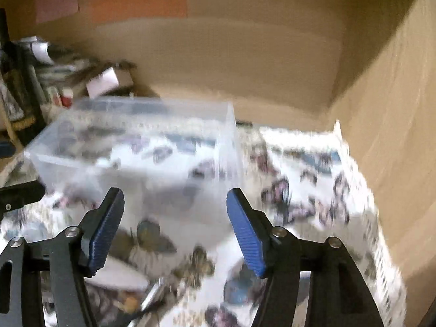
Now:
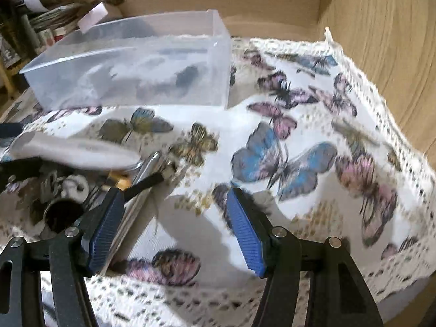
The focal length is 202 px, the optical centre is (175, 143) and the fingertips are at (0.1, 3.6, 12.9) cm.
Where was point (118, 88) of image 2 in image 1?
[124, 186]
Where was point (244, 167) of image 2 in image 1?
[233, 290]
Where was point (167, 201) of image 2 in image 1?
[167, 317]
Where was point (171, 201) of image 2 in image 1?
[170, 317]
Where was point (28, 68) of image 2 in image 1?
[32, 151]
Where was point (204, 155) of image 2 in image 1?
[202, 279]
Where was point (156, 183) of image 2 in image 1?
[159, 306]
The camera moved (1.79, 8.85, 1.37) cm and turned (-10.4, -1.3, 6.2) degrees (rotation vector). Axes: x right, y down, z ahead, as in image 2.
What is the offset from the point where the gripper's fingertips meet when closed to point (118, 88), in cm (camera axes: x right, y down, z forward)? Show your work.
Match in image 1: (124, 186)
Lens distortion: too large to triangulate
Depth by eye ≈ 21.2 cm
Right of the camera ≈ -6.3 cm
Down from the camera ≈ -6.1 cm
From the fingertips = (right, down, depth) − fingertips = (-6.3, -6.1, 21.2) − (0.1, 3.6, 12.9) = (-6.4, -9.7, 8.3) cm
Would the fingertips close on that exact spot? no
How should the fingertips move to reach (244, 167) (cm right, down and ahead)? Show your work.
Match in image 1: (233, 290)
Lens distortion: too large to triangulate
Depth by eye ≈ 15.6 cm
Right of the camera ≈ 5.6 cm
Down from the camera ≈ 2.0 cm
From the fingertips = (right, down, depth) − fingertips = (5.6, 2.0, 15.6) − (0.1, 3.6, 12.9) = (5.5, -1.6, 2.7) cm
Would the fingertips close on that exact spot? no
